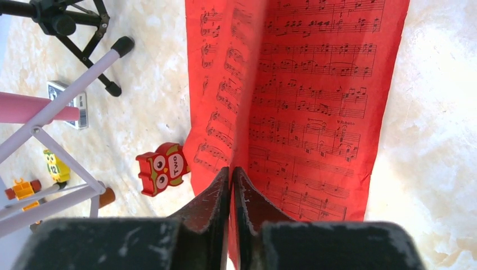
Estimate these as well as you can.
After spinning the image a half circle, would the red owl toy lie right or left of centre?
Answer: right
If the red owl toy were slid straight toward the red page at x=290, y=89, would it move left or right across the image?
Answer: right
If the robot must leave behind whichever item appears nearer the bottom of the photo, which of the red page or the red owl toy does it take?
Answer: the red page
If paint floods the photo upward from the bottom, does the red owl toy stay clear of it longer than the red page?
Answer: no
